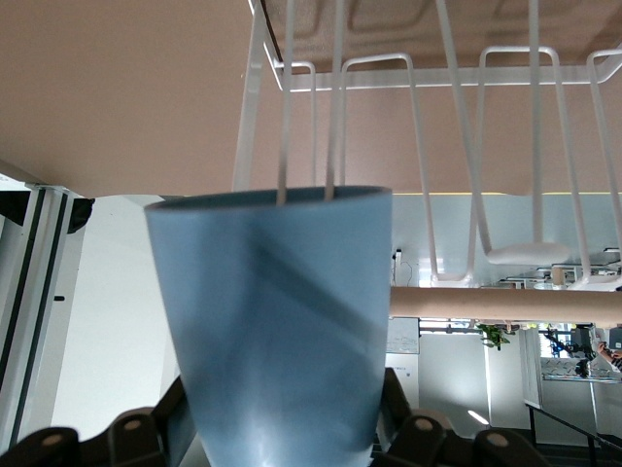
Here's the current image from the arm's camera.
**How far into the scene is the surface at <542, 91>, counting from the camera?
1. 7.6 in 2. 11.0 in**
2

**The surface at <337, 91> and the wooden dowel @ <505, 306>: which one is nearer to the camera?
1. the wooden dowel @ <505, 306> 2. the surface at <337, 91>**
1

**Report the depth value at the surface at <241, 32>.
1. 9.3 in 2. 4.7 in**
1

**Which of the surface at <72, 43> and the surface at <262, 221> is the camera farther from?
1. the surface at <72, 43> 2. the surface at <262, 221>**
1

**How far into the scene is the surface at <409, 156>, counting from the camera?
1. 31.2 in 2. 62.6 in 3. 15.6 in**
3

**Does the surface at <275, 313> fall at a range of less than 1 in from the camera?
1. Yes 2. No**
2

